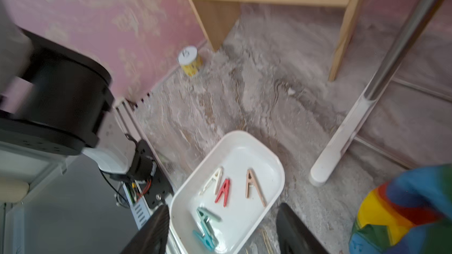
State the distance between the gripper fingertips and the red clothespin located at [224, 190].
35 centimetres
